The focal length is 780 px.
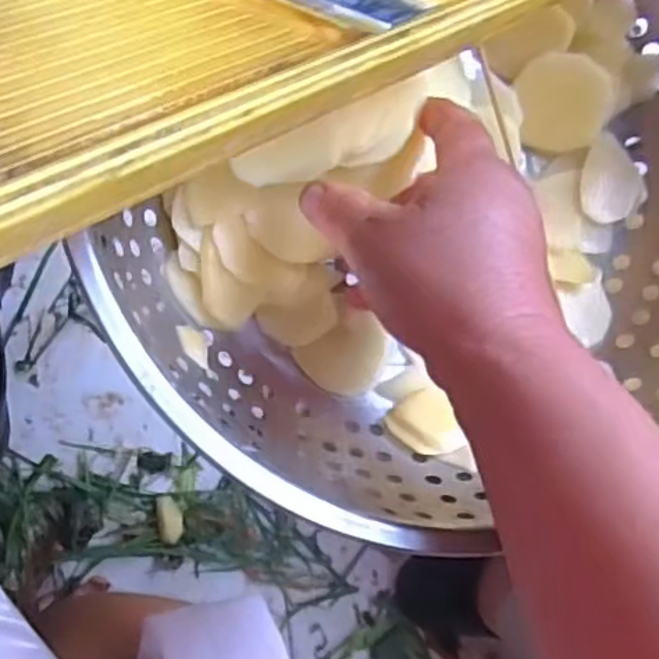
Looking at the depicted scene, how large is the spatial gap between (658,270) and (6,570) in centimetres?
51.9

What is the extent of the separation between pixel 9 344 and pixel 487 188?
45.5 centimetres

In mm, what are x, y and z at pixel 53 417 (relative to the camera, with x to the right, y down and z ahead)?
(-238, 76, 642)

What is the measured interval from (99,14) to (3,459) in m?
0.51

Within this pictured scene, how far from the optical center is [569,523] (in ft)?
0.87

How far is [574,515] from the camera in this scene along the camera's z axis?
0.27 metres

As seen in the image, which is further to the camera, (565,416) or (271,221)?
(271,221)

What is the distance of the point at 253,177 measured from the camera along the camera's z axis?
350mm

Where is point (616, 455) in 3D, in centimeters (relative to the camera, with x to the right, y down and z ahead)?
(9.0, 4.2, 26.7)

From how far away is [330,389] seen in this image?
400 millimetres

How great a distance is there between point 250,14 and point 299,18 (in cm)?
1.7

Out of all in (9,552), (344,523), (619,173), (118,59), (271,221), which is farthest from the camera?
(9,552)

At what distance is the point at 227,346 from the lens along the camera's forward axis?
378 mm

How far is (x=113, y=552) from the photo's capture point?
644 mm

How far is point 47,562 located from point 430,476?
39.7 centimetres

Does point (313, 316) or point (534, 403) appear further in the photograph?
point (313, 316)

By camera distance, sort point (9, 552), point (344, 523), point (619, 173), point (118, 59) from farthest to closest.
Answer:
point (9, 552) → point (619, 173) → point (344, 523) → point (118, 59)

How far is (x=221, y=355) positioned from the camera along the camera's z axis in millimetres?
372

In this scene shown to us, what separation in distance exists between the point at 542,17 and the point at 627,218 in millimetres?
110

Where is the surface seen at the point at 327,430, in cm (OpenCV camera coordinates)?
(-0.2, 5.0, 38.2)

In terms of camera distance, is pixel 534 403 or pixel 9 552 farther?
pixel 9 552

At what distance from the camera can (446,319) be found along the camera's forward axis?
0.30 metres

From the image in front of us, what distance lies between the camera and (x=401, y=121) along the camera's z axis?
37.0cm
